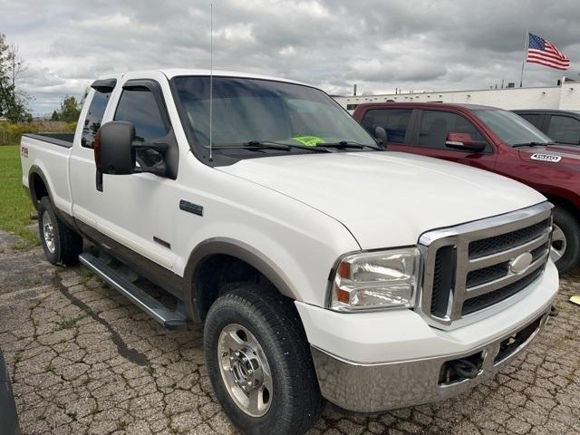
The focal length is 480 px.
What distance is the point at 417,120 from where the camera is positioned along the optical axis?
6.30 metres

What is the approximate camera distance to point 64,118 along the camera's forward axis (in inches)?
2314

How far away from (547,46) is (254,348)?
2074cm

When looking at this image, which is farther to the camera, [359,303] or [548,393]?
[548,393]

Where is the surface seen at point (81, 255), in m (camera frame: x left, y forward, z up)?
(1.89, 4.32, -0.34)

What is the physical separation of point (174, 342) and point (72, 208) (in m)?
1.67

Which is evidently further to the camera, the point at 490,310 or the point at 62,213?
the point at 62,213

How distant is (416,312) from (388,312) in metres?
0.13

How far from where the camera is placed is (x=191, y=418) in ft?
8.95

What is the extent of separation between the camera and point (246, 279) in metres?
2.76

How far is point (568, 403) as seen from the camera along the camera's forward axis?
295 cm

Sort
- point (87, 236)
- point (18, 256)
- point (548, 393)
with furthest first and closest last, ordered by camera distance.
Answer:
1. point (18, 256)
2. point (87, 236)
3. point (548, 393)

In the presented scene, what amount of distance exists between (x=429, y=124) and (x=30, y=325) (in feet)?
16.5

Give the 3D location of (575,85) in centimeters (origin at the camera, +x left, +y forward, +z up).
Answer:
(-1700, 2836, 784)

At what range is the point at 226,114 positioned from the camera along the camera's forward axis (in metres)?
3.11

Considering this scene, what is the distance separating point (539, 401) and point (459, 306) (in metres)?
1.46

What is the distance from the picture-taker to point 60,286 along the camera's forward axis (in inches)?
187

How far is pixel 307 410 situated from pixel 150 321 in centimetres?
220

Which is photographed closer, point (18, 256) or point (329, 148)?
point (329, 148)

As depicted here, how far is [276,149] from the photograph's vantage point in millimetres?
3008

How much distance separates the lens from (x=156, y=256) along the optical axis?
3.10 meters

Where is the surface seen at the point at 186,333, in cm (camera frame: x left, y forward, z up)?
(83, 380, -92)

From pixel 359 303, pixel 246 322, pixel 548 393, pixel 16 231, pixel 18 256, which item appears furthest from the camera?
pixel 16 231
